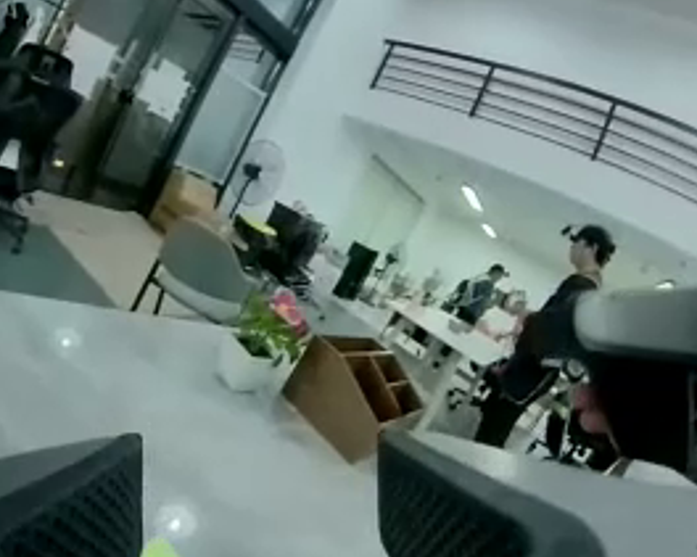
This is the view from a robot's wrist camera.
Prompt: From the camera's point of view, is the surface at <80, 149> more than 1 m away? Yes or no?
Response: yes

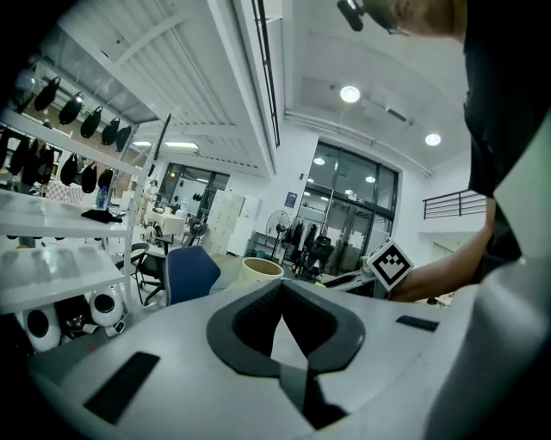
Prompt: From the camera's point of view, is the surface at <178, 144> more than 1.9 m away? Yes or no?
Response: yes

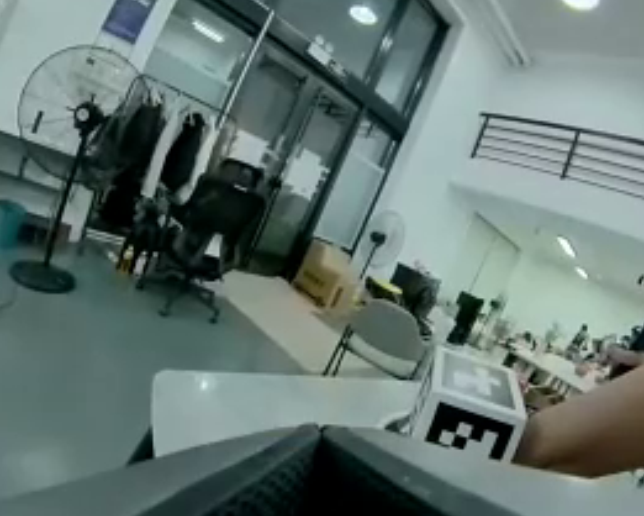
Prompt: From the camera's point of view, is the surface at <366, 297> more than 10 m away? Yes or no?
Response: no

